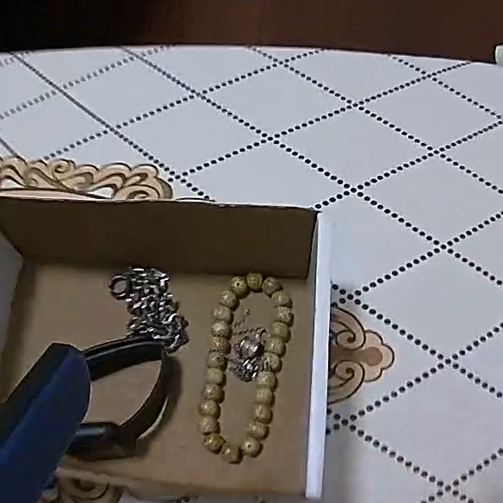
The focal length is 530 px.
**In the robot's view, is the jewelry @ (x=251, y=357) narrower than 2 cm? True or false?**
False.

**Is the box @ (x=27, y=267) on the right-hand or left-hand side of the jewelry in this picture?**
Left.

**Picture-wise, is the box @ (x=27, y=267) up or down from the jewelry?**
Up.

